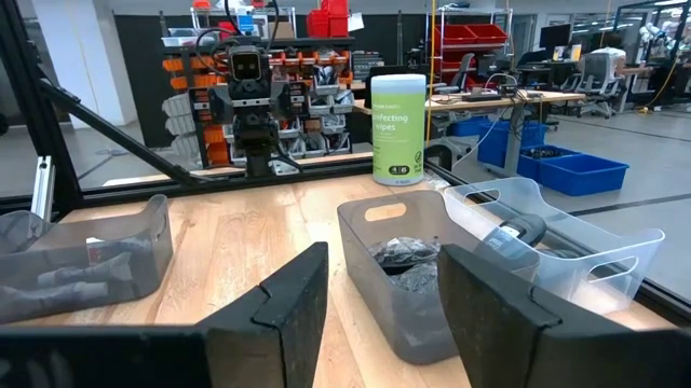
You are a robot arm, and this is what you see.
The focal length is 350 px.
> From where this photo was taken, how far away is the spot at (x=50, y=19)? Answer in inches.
Maybe 144.8 in.
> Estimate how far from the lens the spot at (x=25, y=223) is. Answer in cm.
45.5 cm.
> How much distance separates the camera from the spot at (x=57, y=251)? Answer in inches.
About 13.8 in.
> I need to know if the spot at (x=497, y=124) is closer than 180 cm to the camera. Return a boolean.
false
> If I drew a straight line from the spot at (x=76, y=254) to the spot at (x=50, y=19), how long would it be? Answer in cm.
About 480.3 cm, straight-line.
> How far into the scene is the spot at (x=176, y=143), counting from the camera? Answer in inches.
Maybe 106.4 in.
